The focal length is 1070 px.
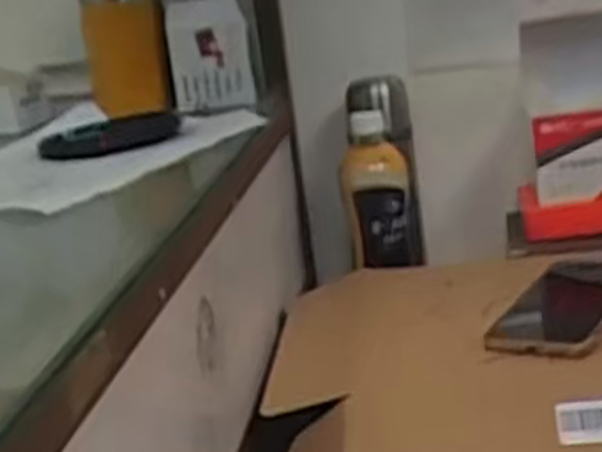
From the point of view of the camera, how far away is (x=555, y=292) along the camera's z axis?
0.92 meters

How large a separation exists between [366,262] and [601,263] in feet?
0.70

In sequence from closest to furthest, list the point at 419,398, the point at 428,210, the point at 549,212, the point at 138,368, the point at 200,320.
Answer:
the point at 138,368 < the point at 200,320 < the point at 419,398 < the point at 549,212 < the point at 428,210

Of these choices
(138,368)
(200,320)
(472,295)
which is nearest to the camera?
(138,368)

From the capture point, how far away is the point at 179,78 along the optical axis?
1.04 metres

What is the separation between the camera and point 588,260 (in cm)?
91.7

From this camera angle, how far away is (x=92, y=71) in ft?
3.53

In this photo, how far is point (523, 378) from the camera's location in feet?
2.40

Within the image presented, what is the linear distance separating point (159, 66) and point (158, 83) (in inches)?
0.82

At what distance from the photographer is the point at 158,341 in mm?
606

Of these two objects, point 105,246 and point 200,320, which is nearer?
point 200,320

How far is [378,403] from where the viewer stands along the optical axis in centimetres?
75.0

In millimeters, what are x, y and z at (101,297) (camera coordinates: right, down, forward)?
(-195, 70, 1050)

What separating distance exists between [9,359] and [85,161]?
50.1 cm

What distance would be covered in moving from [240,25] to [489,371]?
44.9 centimetres

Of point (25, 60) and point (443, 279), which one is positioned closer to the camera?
point (443, 279)

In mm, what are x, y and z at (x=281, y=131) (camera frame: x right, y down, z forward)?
(-18, -87, 989)

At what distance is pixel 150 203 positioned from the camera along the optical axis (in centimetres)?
87.5

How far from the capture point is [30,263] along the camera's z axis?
3.368ft

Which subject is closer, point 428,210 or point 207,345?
point 207,345

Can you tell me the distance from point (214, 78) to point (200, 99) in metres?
0.02

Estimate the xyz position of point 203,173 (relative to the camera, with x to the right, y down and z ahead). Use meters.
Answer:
(-0.079, -0.042, 0.878)

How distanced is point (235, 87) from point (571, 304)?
366 millimetres
